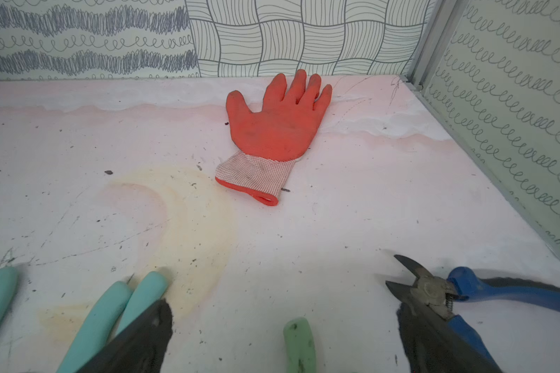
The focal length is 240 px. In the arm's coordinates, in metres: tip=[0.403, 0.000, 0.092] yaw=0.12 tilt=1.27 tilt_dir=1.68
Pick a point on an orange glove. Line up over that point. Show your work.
Orange glove: at (273, 135)
Where the gripper would land: (276, 357)
Gap right in the picture ≈ -0.008 m
Gap up in the picture ≈ 0.180 m
Picture right, in the arm's axes = (cos(yaw), sin(yaw)) = (cos(0.12), sin(0.12)) = (0.993, 0.120)
Picture up, in the arm's axes = (-sin(yaw), cos(yaw)) = (-0.120, 0.993)
Move = gap right × picture right + gap up × picture up = -0.008 × (0.993, 0.120) + 0.180 × (-0.120, 0.993) = (-0.030, 0.178) m
Goal = tip + move = (0.403, 0.000) + (-0.030, 0.178) = (0.373, 0.178) m
Length of the move = √((-0.030)² + 0.178²) = 0.181 m
Lined up already (within 0.02 m)? 0.181 ≥ 0.02, so no
